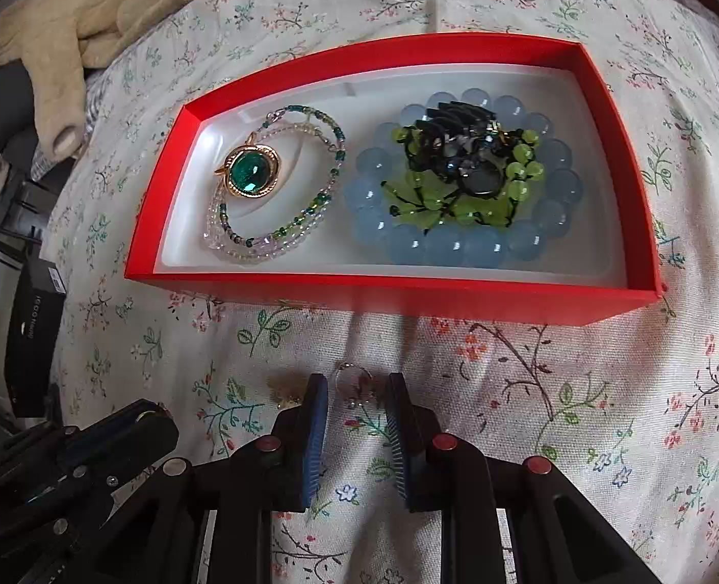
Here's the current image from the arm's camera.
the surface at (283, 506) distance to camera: 6.1 centimetres
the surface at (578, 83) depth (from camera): 7.0 centimetres
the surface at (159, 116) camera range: 22.4 centimetres
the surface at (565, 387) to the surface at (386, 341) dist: 7.3 centimetres
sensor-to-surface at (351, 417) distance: 12.1 centimetres
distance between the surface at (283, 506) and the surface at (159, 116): 32.8 centimetres
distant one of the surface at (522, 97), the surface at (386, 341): The surface at (386, 341)
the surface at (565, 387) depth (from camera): 9.2 centimetres
